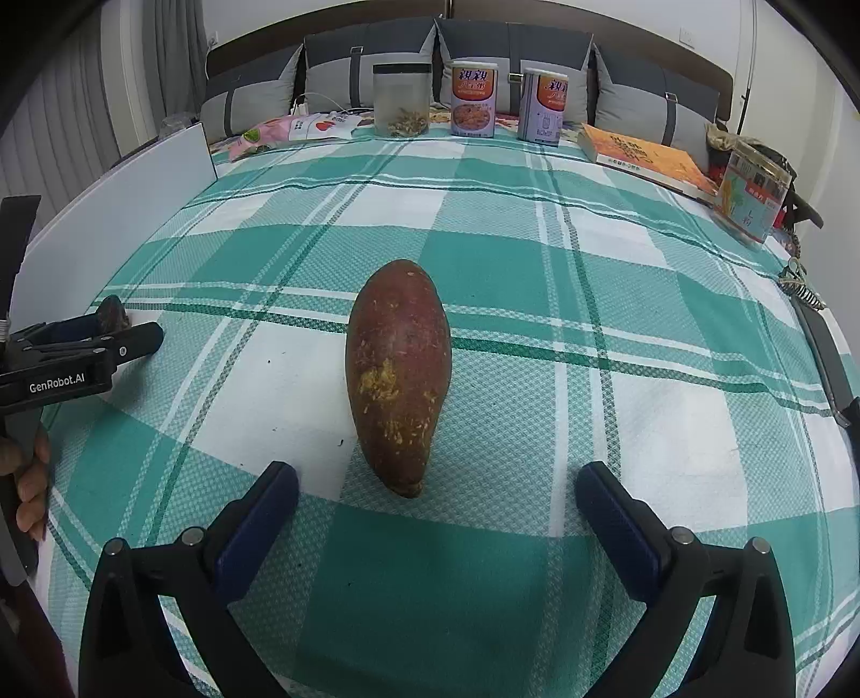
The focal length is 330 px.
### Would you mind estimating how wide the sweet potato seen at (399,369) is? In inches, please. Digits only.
1.4

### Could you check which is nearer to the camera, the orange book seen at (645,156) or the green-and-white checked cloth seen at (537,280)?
green-and-white checked cloth

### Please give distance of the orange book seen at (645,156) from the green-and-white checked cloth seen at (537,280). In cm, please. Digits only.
39.3

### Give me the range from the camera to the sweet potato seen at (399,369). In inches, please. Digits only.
4.1

